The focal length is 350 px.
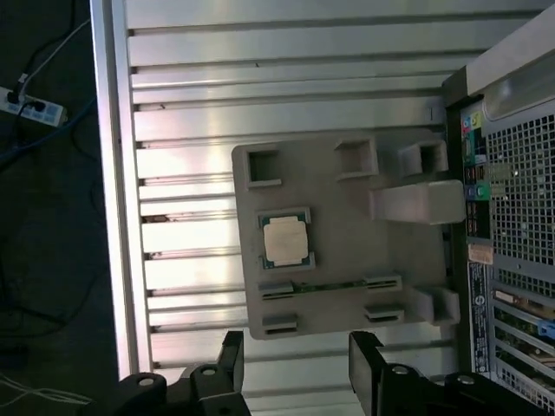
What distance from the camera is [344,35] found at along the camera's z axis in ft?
1.200

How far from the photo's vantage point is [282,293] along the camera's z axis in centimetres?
34.5

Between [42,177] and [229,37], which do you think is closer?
[229,37]

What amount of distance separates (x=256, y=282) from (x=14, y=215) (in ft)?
3.832

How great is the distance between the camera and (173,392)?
0.104m

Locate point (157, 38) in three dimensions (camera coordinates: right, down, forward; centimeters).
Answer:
(-12.6, -18.5, 36.1)

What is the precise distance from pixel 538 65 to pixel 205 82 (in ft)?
0.962

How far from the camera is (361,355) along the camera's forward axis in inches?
4.99

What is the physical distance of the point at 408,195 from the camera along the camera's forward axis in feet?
0.853

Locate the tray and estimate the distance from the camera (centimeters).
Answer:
(347,234), 36.5 centimeters

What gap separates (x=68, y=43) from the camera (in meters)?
1.142

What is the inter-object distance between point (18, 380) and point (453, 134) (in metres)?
1.507

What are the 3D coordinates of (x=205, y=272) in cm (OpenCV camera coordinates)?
(-7.5, 6.4, 36.9)

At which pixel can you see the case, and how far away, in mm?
[512,173], 289 mm

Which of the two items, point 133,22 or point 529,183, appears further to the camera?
point 133,22

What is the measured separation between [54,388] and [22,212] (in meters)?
0.620

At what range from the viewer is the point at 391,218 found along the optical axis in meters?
0.316

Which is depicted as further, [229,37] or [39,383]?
[39,383]

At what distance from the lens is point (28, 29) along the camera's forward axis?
113.6 centimetres
